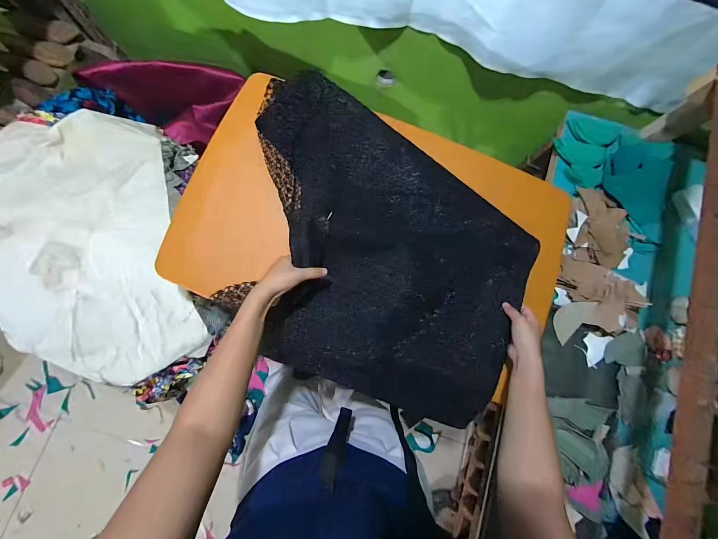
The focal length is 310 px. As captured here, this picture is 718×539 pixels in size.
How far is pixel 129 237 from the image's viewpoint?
2.221 ft

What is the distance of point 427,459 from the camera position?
1.207 m

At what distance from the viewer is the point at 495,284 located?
0.602 m

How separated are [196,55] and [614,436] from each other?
175.3 centimetres

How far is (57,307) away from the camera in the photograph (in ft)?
2.230

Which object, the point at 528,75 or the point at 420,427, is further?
the point at 420,427

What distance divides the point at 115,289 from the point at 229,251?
248 millimetres

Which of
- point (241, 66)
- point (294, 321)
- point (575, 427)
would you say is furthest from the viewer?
point (241, 66)

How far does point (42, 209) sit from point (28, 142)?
157 mm

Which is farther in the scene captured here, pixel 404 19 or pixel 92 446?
pixel 92 446

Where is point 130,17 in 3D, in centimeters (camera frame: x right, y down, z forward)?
(-80.3, -88.5, 108.7)

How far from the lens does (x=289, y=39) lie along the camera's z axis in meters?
0.960

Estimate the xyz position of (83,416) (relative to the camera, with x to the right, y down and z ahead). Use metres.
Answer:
(-1.094, 0.583, 1.226)

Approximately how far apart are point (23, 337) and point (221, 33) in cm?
109.9

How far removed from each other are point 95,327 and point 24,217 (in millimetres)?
269

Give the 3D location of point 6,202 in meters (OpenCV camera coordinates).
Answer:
(-0.740, -0.140, 0.647)

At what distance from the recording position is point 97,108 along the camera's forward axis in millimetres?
900

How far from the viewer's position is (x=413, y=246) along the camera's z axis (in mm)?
594

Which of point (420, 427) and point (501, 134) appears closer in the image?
point (501, 134)

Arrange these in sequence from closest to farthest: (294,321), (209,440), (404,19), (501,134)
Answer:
(209,440) → (294,321) → (404,19) → (501,134)

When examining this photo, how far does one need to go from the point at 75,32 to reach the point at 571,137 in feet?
5.738

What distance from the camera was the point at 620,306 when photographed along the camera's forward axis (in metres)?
0.678

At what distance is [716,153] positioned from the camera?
1.777 feet
